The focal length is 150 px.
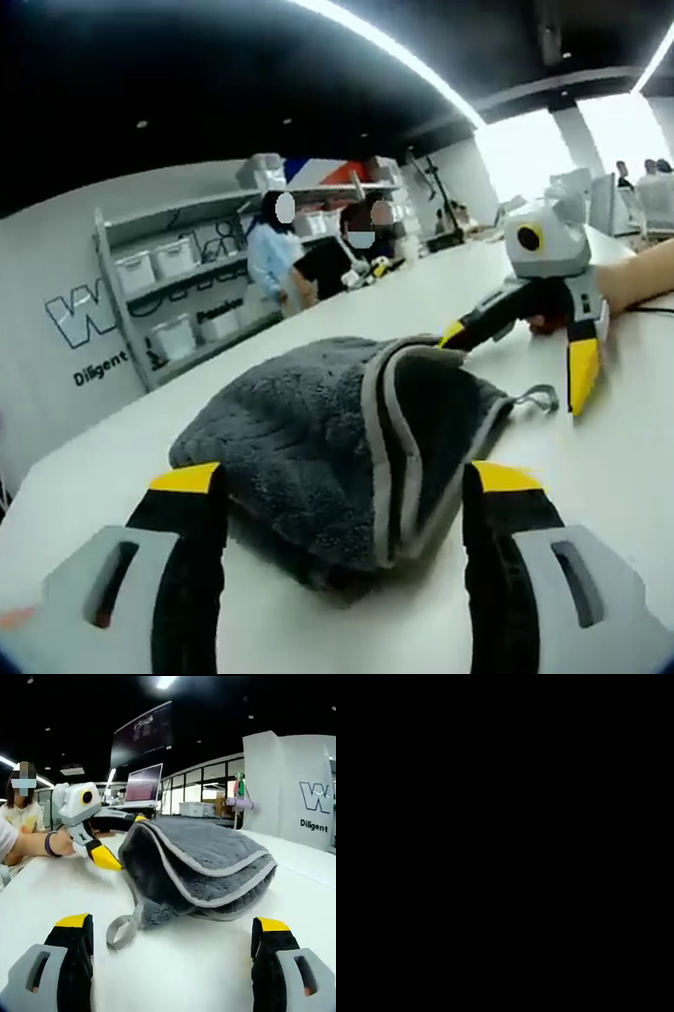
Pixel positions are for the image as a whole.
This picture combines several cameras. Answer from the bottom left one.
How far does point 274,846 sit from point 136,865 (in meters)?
0.595

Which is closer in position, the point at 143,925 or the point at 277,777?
the point at 143,925

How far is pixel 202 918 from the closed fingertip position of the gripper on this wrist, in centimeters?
2.9

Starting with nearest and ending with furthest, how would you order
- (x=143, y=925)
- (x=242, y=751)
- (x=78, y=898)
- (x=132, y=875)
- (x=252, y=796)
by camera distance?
(x=143, y=925) < (x=78, y=898) < (x=132, y=875) < (x=252, y=796) < (x=242, y=751)

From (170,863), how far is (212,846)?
0.202ft

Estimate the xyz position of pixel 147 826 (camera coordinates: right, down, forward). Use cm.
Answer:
(-2.4, -2.0, 17.2)

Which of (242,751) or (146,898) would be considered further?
(242,751)

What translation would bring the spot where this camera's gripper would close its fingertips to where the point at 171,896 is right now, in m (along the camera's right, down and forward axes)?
(-0.010, -0.012, 0.009)

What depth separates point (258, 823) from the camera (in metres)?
2.244

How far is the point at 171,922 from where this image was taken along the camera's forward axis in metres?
0.131

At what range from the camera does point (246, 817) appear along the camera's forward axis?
7.939 ft

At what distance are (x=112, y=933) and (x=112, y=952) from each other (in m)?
0.021

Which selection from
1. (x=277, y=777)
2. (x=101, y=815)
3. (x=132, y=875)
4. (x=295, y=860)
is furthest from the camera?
(x=277, y=777)

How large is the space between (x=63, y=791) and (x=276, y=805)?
269.9 centimetres

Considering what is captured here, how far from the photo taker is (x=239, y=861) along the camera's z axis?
5.48 inches

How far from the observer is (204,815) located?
7.977ft

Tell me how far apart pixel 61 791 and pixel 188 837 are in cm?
22.4

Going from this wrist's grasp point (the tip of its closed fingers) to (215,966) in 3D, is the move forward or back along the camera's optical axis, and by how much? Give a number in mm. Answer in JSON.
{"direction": "back", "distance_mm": 47}

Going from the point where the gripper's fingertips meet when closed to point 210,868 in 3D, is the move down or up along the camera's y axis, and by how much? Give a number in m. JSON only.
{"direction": "up", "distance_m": 0.041}

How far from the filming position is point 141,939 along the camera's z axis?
0.108 m

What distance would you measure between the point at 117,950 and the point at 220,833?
0.181m

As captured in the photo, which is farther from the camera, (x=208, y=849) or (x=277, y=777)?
(x=277, y=777)

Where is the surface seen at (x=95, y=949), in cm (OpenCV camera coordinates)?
(-6.1, 8.5, 8.7)

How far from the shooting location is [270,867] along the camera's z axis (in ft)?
0.469

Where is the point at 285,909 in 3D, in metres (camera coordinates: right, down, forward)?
(0.150, 0.082, 0.130)

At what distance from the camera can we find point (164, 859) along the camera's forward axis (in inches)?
5.27

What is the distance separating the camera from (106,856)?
7.41 inches
